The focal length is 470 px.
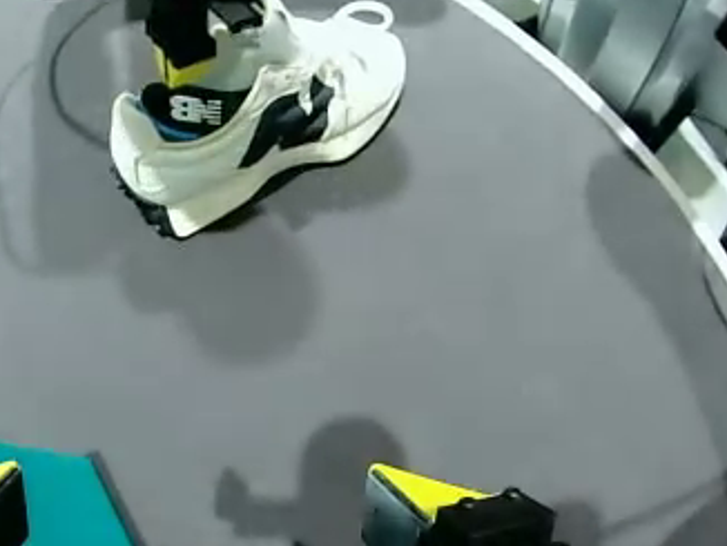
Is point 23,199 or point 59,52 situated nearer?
point 23,199

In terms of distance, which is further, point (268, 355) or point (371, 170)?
point (371, 170)

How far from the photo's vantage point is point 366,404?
32.8 centimetres

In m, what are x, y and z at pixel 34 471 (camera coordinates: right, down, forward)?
(-0.178, 0.113, 0.200)

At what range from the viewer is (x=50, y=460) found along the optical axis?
0.23 metres

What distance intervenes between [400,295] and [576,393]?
0.17 metres

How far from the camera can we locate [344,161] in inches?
16.37

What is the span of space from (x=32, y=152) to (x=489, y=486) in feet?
1.73

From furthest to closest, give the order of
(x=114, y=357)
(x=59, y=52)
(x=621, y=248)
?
(x=59, y=52), (x=621, y=248), (x=114, y=357)

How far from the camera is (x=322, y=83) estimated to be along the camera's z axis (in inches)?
14.27

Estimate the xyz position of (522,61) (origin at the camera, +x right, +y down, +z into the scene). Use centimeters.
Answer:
(21.0, -25.1, 51.4)

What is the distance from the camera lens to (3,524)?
65 mm

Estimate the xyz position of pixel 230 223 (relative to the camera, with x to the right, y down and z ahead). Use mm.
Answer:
(-108, -41, 378)

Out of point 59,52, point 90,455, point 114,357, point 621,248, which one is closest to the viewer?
point 90,455

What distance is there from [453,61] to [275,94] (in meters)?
0.27

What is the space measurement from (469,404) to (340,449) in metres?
0.10

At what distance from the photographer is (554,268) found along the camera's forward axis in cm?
39.3

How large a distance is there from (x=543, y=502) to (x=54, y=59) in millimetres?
701

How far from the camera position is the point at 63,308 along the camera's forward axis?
0.33m

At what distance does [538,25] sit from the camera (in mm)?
843

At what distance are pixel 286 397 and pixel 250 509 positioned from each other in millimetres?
83

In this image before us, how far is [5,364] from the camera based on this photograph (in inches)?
11.90

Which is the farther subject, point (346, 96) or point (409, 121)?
point (409, 121)
